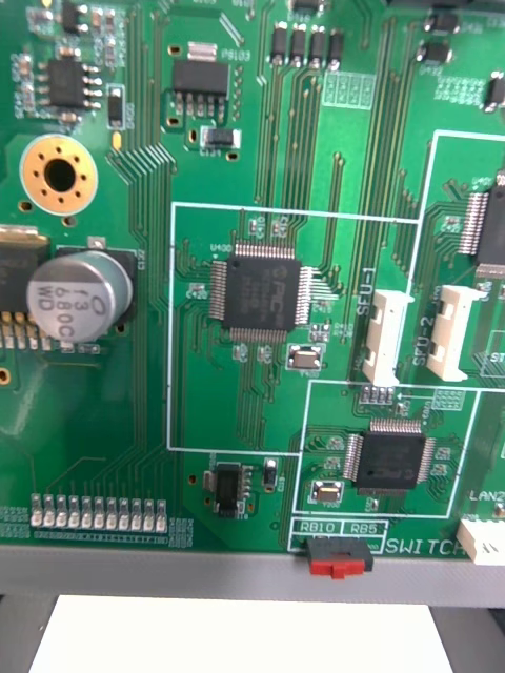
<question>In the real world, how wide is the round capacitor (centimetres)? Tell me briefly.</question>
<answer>Roughly 1.3 cm.</answer>
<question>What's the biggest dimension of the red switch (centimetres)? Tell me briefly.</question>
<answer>1.0 cm or so.</answer>
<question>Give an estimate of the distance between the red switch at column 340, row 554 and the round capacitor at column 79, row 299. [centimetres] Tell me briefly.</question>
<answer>roughly 5.5 cm</answer>
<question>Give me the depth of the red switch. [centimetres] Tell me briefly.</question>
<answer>Around 6.5 cm.</answer>
